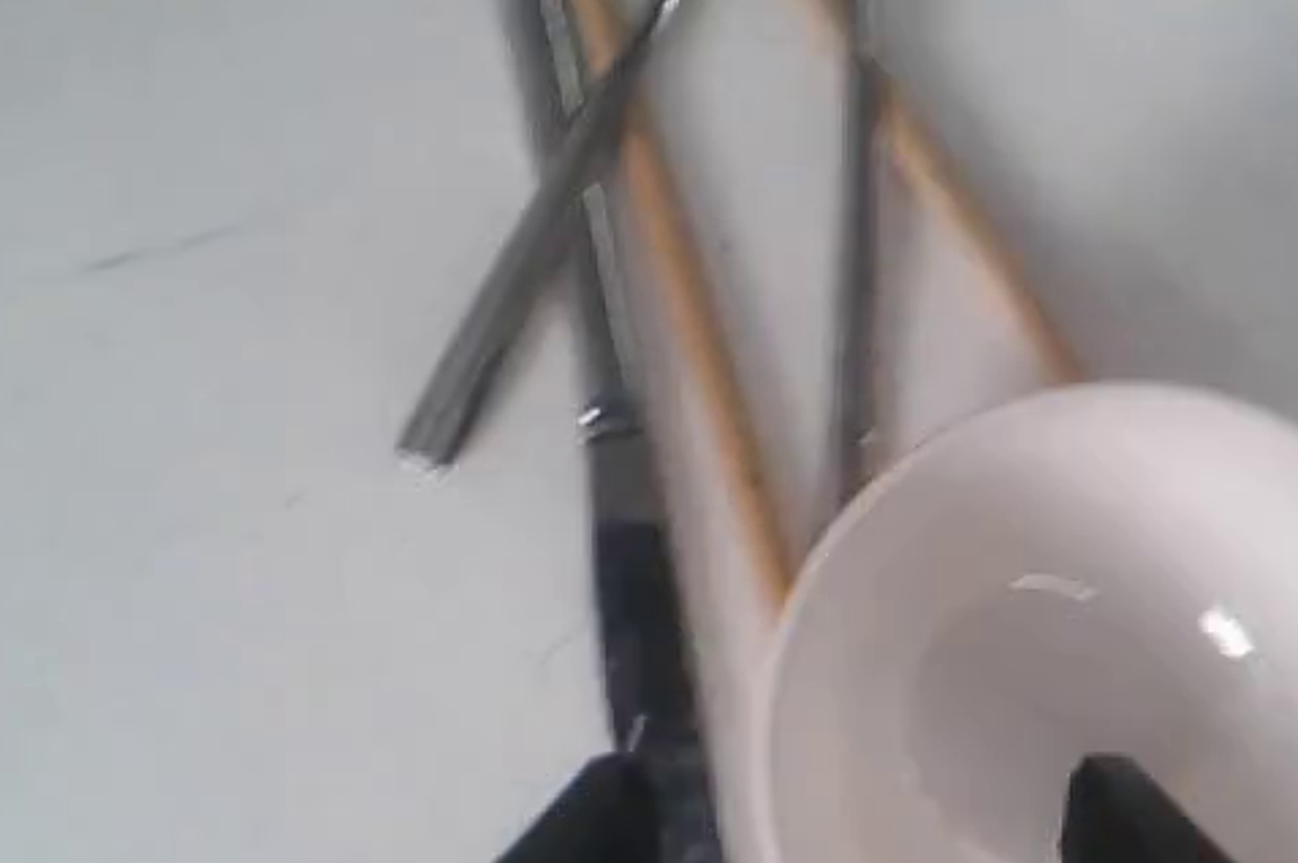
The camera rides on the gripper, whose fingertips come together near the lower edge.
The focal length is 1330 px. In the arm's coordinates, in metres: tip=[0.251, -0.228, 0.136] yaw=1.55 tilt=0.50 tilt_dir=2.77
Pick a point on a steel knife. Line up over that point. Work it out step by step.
Steel knife: pixel (647, 668)
Going straight down, the gripper lands at: (766, 773)
Gap right in the image ~ -0.015 m
Gap up in the image ~ 0.014 m
Image right, in the arm's axes = (cos(yaw), sin(yaw)) = (cos(1.55), sin(1.55)) = (0.021, 1.000)
Image up, in the arm's axes = (-sin(yaw), cos(yaw)) = (-1.000, 0.021)
Move = gap right * image right + gap up * image up = -0.015 * (0.021, 1.000) + 0.014 * (-1.000, 0.021) = (-0.014, -0.015) m
New position = tip + move = (0.251, -0.228) + (-0.014, -0.015) = (0.237, -0.243) m
Length of the move = sqrt((-0.014)**2 + (-0.015)**2) = 0.021 m
Lined up to begin with (within 0.02 m)? 0.021 >= 0.02, so no
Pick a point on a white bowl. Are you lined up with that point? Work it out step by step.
White bowl: pixel (1150, 723)
Going straight down, the gripper lands at: (766, 773)
Gap right in the image ~ 0.070 m
Gap up in the image ~ 0.004 m
Image right, in the arm's axes = (cos(yaw), sin(yaw)) = (cos(1.55), sin(1.55)) = (0.021, 1.000)
Image up, in the arm's axes = (-sin(yaw), cos(yaw)) = (-1.000, 0.021)
Move = gap right * image right + gap up * image up = 0.070 * (0.021, 1.000) + 0.004 * (-1.000, 0.021) = (-0.003, 0.070) m
New position = tip + move = (0.251, -0.228) + (-0.003, 0.070) = (0.248, -0.158) m
Length of the move = sqrt((-0.003)**2 + 0.070**2) = 0.070 m
Lined up (within 0.02 m)? 0.070 >= 0.02, so no
